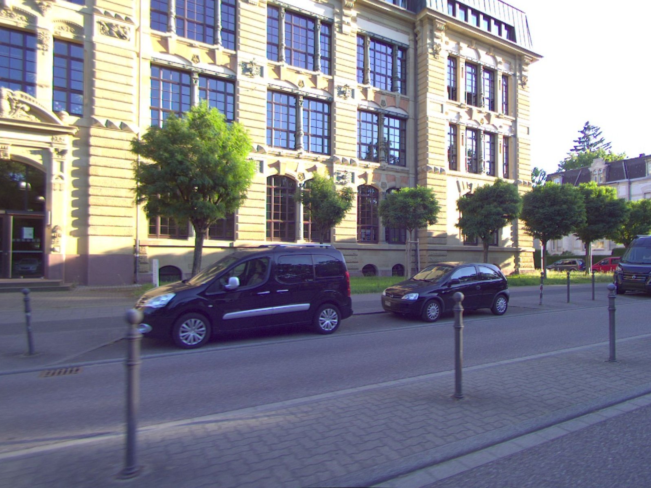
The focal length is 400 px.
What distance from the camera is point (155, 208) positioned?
1364 cm

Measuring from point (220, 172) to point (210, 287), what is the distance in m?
6.63

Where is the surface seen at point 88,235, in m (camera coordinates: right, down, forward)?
(-9.92, -0.33, 17.45)

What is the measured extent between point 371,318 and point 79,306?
25.1 feet

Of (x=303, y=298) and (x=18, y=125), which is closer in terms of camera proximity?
(x=303, y=298)

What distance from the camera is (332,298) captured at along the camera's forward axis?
8.79m

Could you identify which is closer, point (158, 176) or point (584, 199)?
point (158, 176)

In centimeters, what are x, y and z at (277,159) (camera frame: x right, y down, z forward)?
(-257, -439, 2190)

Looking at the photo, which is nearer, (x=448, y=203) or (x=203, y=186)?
(x=203, y=186)

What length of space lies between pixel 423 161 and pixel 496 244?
849 cm

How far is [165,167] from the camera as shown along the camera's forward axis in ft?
41.7

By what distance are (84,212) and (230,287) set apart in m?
13.1

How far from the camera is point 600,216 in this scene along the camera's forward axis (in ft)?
80.6

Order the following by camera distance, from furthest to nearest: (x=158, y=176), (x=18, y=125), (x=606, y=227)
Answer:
(x=606, y=227) > (x=18, y=125) > (x=158, y=176)

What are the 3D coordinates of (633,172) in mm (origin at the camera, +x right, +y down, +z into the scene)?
(36409, -8138, 45315)

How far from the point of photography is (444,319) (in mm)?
9708

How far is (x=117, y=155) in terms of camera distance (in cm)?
1801

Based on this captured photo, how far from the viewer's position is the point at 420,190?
60.6 ft

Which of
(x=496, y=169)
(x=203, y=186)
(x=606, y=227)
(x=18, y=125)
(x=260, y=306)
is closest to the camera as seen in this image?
(x=260, y=306)

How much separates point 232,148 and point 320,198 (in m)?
4.01

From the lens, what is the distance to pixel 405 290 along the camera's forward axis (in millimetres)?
9949

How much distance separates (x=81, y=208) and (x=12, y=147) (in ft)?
10.3

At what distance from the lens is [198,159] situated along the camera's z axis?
12.8m
